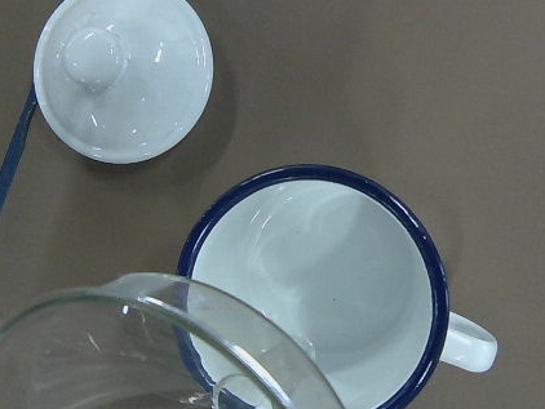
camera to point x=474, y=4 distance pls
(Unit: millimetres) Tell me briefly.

The distance between the lens and point x=474, y=4 is 318 millimetres.

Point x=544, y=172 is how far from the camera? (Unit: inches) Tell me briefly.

The distance from the camera to point x=544, y=172 is 12.4 inches.

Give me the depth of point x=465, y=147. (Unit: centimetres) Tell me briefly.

From the lens, point x=465, y=147 is about 32.2 centimetres away.

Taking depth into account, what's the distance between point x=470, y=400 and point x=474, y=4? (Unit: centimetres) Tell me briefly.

The estimated distance from point x=474, y=4 to point x=470, y=400 is 21.7 centimetres.

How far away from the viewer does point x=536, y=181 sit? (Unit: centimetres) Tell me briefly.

The camera is separated from point x=536, y=181 by 31.5 centimetres.

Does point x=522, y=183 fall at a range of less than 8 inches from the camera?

no

